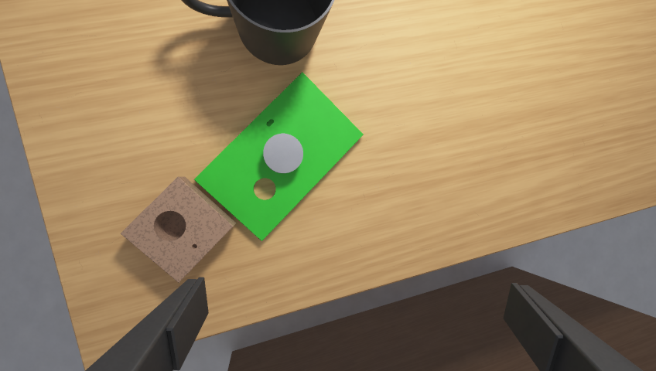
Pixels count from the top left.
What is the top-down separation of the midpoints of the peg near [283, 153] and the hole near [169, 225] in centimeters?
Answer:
around 13cm
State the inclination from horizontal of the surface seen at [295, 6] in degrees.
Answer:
around 0 deg
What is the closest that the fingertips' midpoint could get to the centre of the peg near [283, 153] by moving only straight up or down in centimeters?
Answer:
around 7cm
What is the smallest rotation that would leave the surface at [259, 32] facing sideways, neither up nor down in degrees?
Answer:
around 3 deg
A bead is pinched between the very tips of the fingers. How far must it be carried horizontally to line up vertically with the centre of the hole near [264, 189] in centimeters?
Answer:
around 4cm
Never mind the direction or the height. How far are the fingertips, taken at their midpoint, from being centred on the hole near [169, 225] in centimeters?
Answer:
around 12cm
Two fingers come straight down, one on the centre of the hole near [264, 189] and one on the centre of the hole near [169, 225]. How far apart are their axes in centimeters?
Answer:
around 10cm
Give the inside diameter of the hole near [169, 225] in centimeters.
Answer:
around 3cm
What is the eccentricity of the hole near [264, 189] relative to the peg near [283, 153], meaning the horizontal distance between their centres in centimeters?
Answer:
around 4cm
